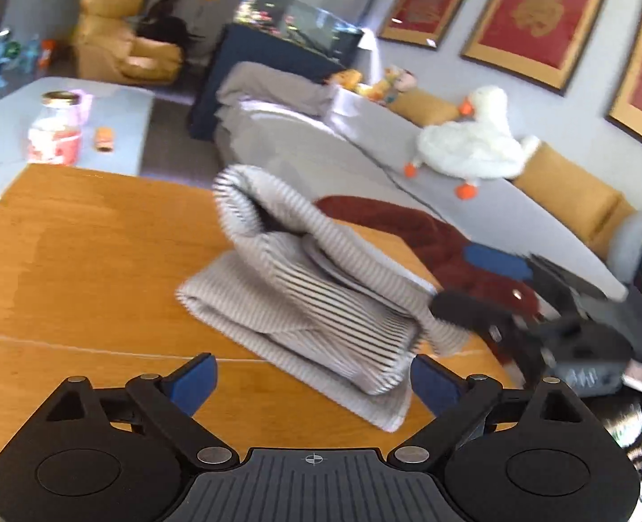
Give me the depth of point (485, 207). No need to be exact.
114 cm.

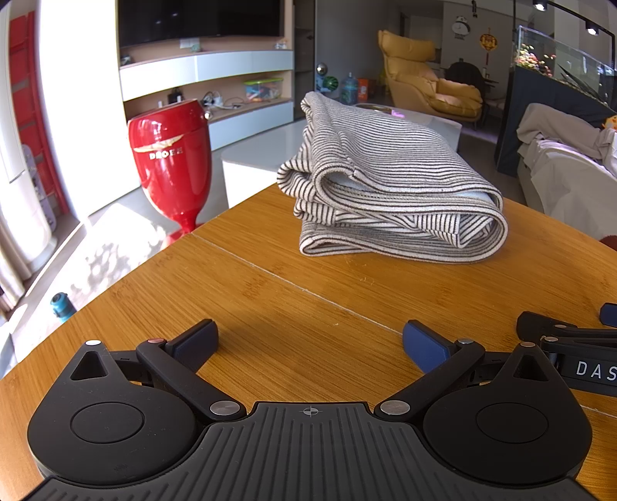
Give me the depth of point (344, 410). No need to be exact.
6 cm.

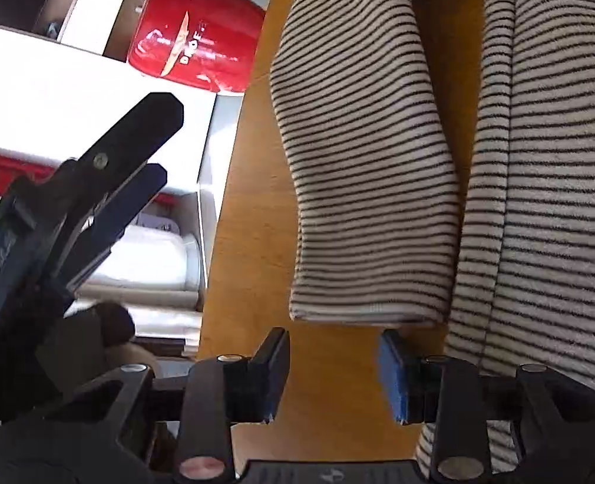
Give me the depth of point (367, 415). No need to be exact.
17 cm.

